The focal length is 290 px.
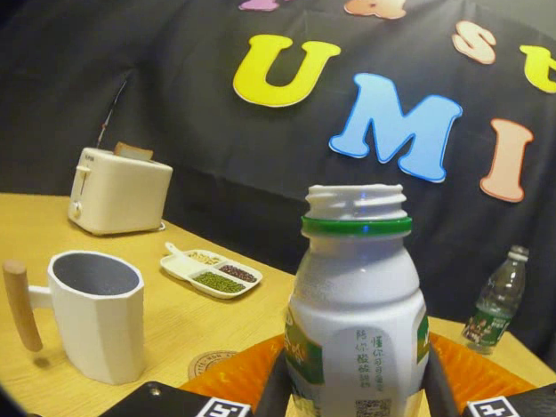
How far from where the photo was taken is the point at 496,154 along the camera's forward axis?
2.138ft

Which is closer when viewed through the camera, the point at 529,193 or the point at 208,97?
the point at 529,193

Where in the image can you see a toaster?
(118, 191)

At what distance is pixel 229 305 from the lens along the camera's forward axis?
0.398 meters

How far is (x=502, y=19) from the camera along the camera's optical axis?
2.066 feet

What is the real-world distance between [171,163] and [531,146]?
117.2 cm

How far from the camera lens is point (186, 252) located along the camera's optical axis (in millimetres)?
535

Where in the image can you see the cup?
(96, 316)

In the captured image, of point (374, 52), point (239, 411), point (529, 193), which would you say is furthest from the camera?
point (374, 52)

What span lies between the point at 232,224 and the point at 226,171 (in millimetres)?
185

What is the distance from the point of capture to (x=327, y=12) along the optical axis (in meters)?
0.837

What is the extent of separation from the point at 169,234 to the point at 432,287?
0.706 m

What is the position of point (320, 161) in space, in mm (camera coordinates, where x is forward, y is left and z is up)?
(801, -115, 151)

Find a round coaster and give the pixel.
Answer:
(211, 359)

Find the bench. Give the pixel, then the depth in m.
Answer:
(185, 324), 0.312 m

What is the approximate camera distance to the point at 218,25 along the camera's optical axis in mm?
978

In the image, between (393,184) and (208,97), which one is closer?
(393,184)

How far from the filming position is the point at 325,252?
9.8 cm

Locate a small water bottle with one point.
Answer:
(496, 302)

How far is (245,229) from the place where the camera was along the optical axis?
0.860 meters

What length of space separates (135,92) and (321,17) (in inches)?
31.98

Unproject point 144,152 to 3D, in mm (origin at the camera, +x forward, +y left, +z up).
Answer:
(634, 326, 149)
